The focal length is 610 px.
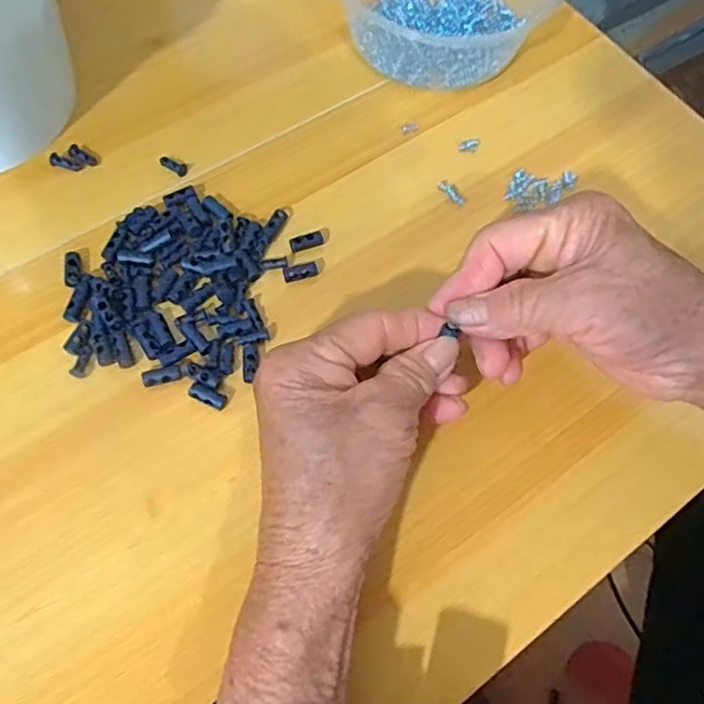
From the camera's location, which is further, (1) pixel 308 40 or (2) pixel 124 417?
(1) pixel 308 40

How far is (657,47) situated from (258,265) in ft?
3.332

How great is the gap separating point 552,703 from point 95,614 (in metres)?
0.608

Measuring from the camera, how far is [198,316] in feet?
1.014

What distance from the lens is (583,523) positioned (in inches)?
11.10

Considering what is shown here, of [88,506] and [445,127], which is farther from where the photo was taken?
[445,127]

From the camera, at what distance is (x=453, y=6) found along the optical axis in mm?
396

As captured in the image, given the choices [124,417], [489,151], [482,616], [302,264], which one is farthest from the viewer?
[489,151]

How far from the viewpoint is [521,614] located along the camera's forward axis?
26.5cm

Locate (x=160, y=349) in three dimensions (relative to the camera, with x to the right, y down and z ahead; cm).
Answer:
(-9.3, -0.1, 29.8)

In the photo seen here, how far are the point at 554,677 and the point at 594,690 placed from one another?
0.044 meters

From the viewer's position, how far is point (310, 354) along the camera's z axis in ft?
0.779

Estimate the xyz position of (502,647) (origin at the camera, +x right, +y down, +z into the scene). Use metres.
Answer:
(0.064, 0.126, 0.259)

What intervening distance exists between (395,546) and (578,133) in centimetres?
27.1

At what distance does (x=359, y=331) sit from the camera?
0.249m

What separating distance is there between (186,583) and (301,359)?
114 millimetres

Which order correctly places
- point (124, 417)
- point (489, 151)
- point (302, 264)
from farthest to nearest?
1. point (489, 151)
2. point (302, 264)
3. point (124, 417)

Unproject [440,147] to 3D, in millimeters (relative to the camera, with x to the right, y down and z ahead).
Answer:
(52, -121, 361)

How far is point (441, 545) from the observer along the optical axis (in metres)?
0.276

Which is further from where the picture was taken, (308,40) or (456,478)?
(308,40)

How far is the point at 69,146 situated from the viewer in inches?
13.59

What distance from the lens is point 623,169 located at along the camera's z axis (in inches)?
14.41

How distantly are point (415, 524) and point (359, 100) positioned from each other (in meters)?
0.254
